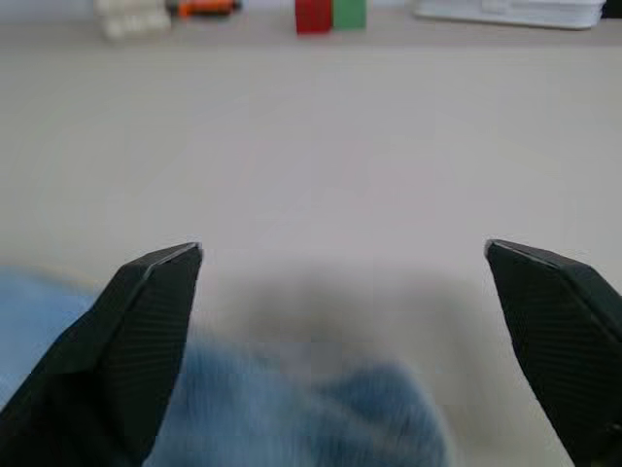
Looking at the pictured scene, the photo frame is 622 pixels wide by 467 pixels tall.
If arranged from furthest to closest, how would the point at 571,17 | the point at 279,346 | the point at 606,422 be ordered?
the point at 571,17 > the point at 279,346 > the point at 606,422

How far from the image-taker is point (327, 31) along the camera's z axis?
0.454 metres

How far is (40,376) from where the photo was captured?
57 millimetres

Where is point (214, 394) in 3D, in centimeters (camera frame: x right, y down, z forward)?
(-2.7, 4.6, 11.0)

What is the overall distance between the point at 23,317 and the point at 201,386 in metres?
0.079

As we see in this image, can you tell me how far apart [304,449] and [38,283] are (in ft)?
0.415

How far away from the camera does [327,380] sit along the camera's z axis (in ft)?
0.392

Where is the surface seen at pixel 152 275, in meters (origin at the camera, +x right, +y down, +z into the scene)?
(-0.029, 0.008, 0.073)

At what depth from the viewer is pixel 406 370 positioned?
0.119m

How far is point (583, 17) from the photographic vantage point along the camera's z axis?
0.397 m

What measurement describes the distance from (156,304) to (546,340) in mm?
76

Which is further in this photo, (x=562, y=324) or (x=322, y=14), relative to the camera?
(x=322, y=14)

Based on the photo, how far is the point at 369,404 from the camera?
4.34 inches

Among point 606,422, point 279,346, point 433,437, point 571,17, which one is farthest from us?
point 571,17

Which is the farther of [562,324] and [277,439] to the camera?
[277,439]

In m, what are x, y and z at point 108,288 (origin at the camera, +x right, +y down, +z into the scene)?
(-0.036, 0.010, 0.070)

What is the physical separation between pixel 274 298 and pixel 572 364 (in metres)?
0.101

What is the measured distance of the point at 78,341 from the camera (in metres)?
0.060

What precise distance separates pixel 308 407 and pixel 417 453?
0.031 m

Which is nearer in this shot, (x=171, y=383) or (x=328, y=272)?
(x=171, y=383)

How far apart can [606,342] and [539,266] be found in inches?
0.77

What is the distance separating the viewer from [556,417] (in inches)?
2.81

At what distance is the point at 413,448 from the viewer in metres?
0.098
